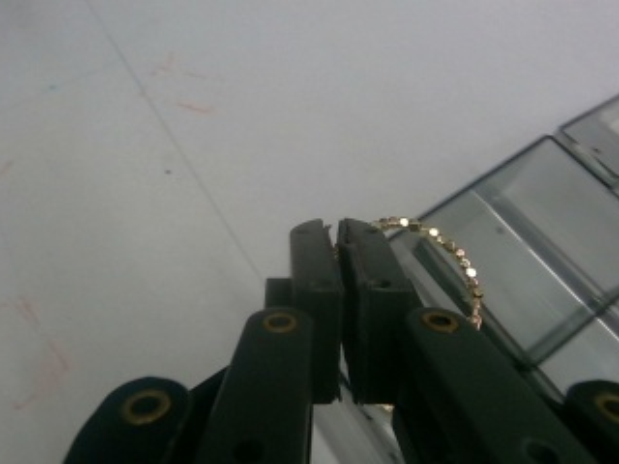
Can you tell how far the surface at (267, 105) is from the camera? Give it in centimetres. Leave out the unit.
22.6
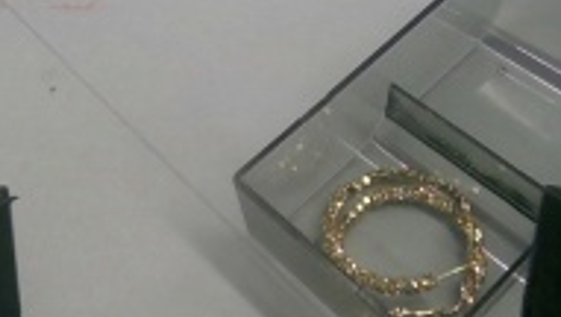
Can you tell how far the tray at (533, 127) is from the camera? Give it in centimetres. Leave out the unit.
21.3
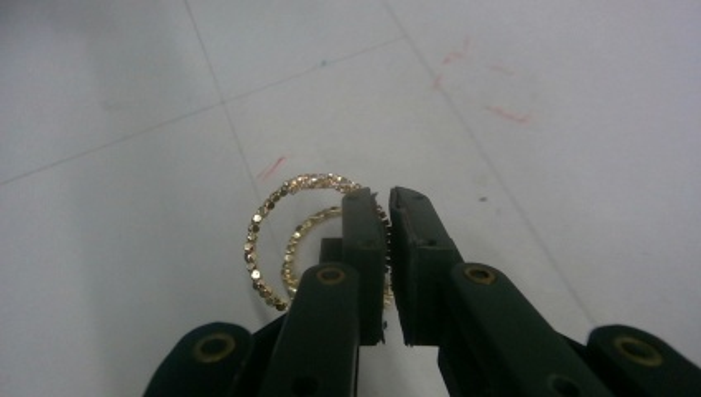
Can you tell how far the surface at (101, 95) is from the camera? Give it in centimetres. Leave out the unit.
16.3
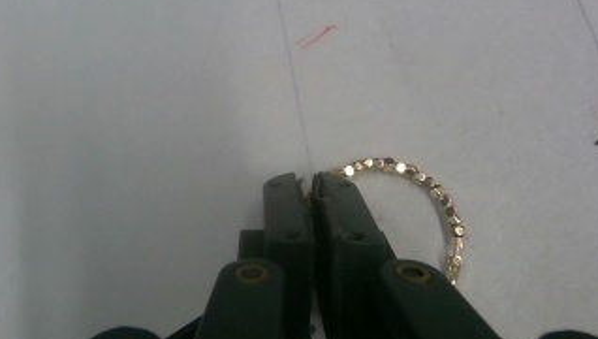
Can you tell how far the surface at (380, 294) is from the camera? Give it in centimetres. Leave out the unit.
6.9
